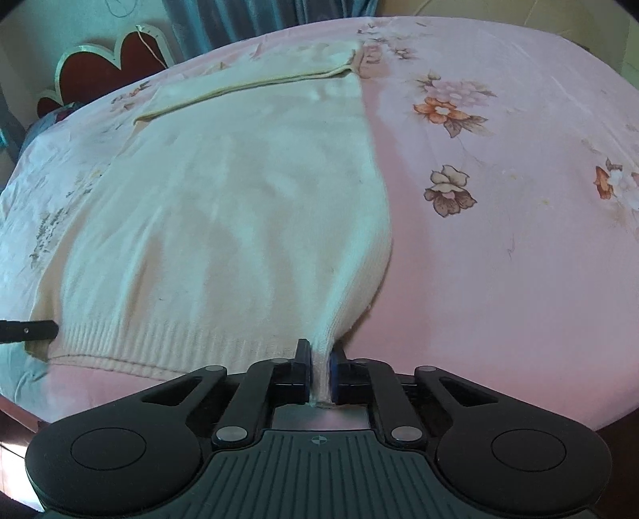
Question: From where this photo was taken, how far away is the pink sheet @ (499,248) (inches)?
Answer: 6.8 in

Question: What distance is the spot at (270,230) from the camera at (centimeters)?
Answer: 20.6 cm

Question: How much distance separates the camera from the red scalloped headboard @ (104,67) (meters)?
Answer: 1.245 m

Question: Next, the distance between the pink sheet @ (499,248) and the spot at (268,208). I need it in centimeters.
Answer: 16.8 cm

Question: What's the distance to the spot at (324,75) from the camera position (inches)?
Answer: 13.5 in

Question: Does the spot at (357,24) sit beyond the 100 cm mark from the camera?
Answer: nope

